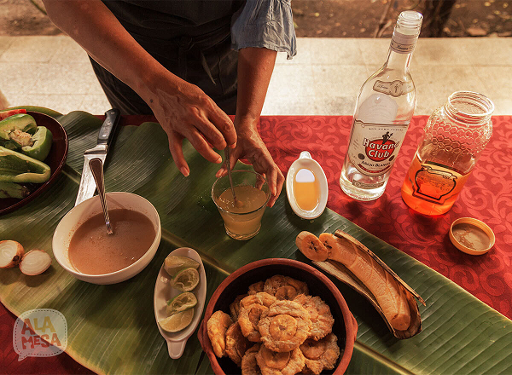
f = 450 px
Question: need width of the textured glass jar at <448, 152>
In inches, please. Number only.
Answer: 3.2

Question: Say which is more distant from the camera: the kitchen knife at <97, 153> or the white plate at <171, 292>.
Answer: kitchen knife

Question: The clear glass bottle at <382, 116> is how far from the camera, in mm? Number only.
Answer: 631

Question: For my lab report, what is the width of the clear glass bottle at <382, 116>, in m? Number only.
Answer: 0.075

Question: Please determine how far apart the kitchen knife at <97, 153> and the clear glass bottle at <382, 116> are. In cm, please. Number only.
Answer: 44.9

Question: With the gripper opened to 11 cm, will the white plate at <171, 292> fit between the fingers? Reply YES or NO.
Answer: YES

